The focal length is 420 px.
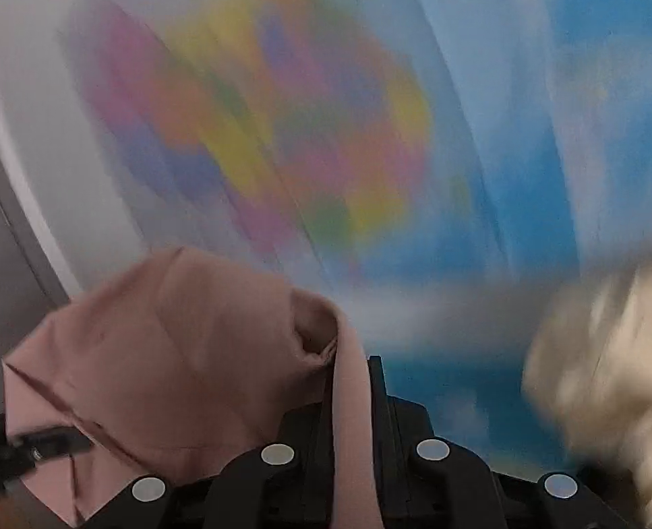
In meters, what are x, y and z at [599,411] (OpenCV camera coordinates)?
(0.188, 0.102, 0.233)

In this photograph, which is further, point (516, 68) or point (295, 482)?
point (516, 68)

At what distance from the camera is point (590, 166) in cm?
27.1

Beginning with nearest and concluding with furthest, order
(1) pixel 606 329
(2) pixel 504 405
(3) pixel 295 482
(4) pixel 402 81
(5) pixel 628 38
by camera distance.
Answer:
1. (3) pixel 295 482
2. (5) pixel 628 38
3. (1) pixel 606 329
4. (4) pixel 402 81
5. (2) pixel 504 405

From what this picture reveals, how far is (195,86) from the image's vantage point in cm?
48.0

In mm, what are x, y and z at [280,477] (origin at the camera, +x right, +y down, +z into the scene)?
(-10, 44, 78)

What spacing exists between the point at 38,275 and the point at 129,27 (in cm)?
102.2

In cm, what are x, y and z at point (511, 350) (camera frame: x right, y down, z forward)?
(19.4, 9.0, 40.3)

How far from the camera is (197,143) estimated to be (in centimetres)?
53.2

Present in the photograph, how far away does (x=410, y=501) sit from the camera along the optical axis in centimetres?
7.3

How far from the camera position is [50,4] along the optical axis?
59.7cm

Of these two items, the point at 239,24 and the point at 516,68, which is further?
the point at 239,24

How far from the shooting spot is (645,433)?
20.7cm

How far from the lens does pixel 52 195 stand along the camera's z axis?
1031 mm

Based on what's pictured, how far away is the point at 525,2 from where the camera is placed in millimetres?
239

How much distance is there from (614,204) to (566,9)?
0.510ft

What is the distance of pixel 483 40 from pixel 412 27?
0.202ft

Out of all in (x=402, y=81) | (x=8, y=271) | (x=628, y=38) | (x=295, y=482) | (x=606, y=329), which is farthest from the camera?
(x=8, y=271)

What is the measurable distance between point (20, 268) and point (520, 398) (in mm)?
1427

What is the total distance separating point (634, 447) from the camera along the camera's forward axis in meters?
0.211

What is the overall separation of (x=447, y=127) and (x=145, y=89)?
1.483ft

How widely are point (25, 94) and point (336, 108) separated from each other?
102.4cm

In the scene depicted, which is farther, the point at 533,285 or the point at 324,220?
the point at 324,220
